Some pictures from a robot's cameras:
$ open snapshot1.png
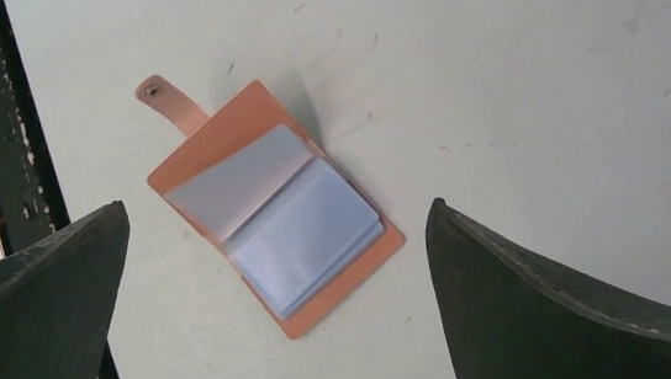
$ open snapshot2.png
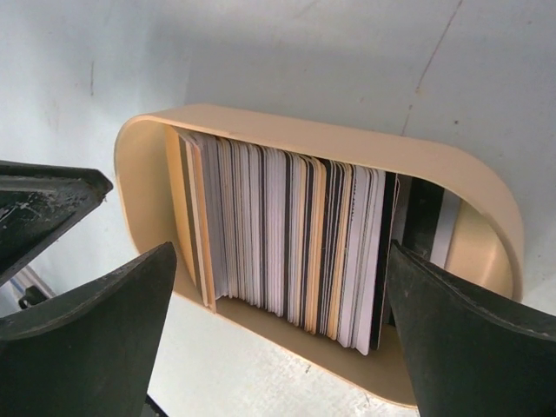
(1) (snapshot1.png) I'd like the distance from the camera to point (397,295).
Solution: 37 cm
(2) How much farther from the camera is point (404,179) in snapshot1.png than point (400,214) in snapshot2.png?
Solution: 22 cm
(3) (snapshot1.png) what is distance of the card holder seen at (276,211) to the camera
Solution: 37 cm
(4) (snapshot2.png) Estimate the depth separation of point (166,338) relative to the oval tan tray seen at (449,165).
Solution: 22 cm
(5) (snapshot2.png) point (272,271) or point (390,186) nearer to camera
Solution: point (390,186)
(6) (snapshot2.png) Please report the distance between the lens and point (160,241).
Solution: 22 cm
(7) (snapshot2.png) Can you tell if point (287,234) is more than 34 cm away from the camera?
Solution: no
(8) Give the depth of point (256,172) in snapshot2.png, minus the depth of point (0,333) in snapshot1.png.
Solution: 8 cm
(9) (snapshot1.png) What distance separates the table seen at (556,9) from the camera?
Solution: 39 cm
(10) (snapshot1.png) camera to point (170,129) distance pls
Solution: 41 cm
